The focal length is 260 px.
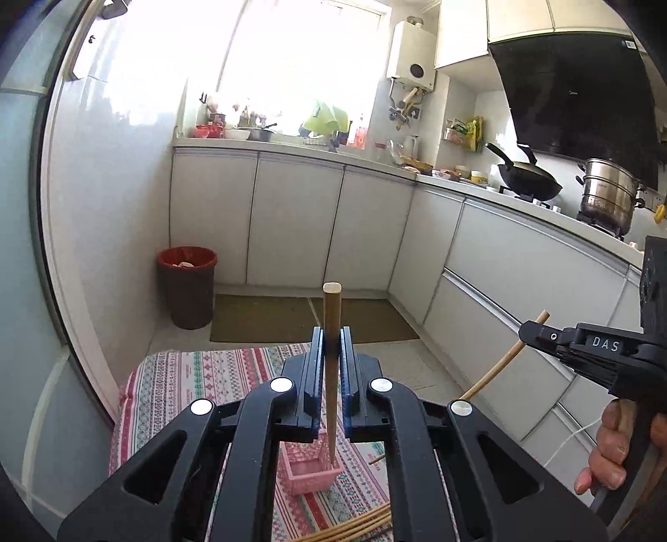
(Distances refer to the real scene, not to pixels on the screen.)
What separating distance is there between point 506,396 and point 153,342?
135.3 centimetres

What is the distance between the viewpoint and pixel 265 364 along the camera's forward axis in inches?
21.94

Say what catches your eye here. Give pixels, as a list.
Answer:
- pink basket (310,473)

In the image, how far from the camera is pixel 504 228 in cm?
75.0

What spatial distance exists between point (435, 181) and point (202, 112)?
1364 mm

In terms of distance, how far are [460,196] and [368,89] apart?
1.161 meters

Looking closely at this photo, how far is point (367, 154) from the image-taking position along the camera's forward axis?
166.6 cm

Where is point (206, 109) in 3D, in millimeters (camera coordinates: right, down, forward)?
(-801, -1029, 1232)

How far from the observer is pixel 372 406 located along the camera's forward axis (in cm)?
7.2

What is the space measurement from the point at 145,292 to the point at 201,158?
610 mm

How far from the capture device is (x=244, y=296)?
1299 mm

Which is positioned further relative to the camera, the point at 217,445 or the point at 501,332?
the point at 501,332

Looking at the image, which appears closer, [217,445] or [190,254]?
[217,445]

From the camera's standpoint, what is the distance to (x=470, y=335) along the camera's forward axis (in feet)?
2.897

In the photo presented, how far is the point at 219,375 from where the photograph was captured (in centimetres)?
49.6

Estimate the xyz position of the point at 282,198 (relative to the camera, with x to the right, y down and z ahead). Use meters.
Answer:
(-0.235, -0.337, 1.128)

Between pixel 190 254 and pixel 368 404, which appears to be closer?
pixel 368 404

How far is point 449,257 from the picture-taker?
3.389ft
